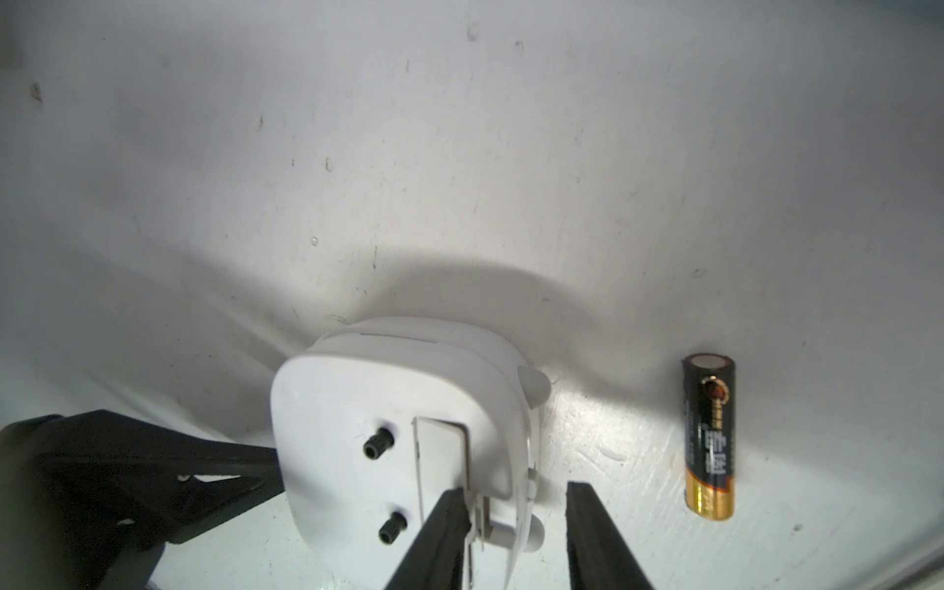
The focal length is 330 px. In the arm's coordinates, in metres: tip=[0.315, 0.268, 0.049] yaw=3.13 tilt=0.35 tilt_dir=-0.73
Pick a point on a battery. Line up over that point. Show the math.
Battery: at (709, 439)
Spot straight below the gripper: (499, 491)
Error right in the picture ≈ 0.060 m
Error up in the picture ≈ 0.011 m
Picture right, in the arm's axes = (cos(yaw), sin(yaw)) = (cos(3.13), sin(3.13)) = (-1.000, 0.012)
Picture up, in the arm's axes = (-sin(yaw), cos(yaw)) = (-0.012, -1.000)
Move = error right * picture right + error up * picture up = 0.060 * (-1.000, 0.012) + 0.011 * (-0.012, -1.000) = (-0.060, -0.010) m
Target = tip + move = (0.315, 0.268) + (-0.060, -0.010) = (0.255, 0.258) m
Distance to move = sqrt((-0.060)^2 + (-0.010)^2) = 0.061 m
Lined up before the move (within 0.02 m)? 0.061 >= 0.02, so no
